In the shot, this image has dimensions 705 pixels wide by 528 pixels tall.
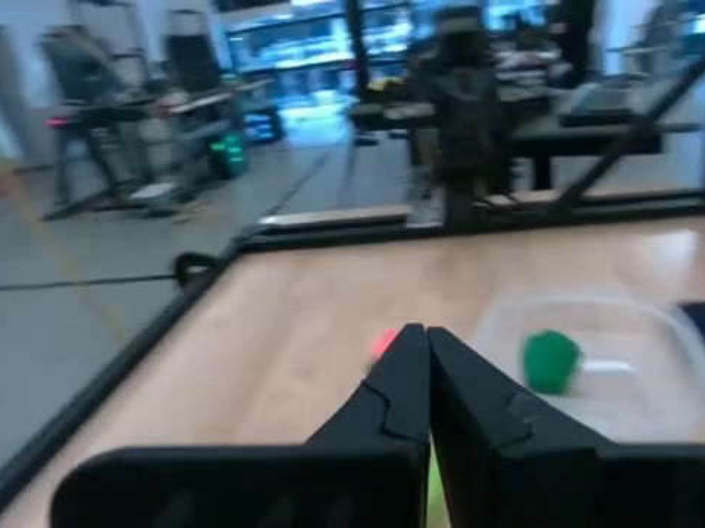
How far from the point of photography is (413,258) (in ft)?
2.199

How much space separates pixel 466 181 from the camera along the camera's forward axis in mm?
702

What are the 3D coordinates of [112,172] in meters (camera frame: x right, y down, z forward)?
(-2.018, -0.775, 4.157)

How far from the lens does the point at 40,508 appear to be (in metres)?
0.377

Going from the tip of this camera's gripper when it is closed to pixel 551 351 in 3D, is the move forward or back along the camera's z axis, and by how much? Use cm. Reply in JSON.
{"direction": "forward", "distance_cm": 26.0}

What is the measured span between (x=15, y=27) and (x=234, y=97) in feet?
6.652

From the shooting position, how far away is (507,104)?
0.972 meters

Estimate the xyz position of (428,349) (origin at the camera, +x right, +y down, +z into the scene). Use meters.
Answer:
(0.015, 0.017, 0.091)

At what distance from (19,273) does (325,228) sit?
3.365m

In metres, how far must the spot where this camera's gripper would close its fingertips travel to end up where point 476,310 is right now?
0.431

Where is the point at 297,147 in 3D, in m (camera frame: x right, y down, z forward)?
(-0.580, -1.251, 5.163)

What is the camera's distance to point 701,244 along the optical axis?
56.2cm

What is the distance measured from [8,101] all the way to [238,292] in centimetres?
542.7

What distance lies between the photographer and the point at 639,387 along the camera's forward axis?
1.207ft

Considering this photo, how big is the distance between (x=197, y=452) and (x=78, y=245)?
421.6cm

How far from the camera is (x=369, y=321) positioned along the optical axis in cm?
54.0

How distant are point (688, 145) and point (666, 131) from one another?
0.154 ft

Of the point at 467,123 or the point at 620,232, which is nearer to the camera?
the point at 467,123

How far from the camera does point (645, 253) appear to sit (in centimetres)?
56.4

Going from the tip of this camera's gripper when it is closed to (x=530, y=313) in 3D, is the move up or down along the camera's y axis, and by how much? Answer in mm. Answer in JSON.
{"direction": "down", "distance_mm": 27}

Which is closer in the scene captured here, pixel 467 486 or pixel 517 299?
pixel 467 486

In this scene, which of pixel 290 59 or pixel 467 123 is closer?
pixel 467 123

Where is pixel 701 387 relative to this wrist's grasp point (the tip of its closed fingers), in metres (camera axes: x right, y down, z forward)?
(0.220, 0.065, 0.197)

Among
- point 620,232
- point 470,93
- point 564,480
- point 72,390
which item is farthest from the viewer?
point 72,390

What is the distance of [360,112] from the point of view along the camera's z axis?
45.85 inches

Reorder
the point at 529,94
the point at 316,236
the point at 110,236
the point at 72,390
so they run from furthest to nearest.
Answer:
the point at 110,236 → the point at 72,390 → the point at 529,94 → the point at 316,236

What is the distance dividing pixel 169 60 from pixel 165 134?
77.6 centimetres
